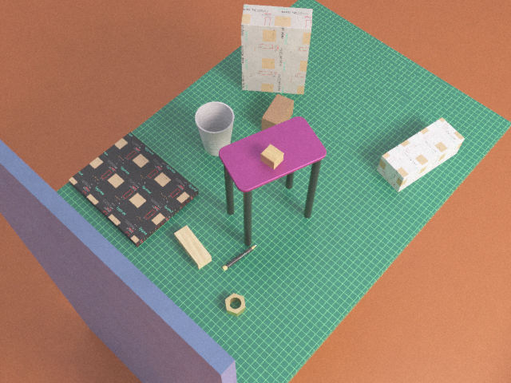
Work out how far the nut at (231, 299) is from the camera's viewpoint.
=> 1.23m.
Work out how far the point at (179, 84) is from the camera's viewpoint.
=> 2.51m.
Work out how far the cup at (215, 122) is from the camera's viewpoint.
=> 1.41m.
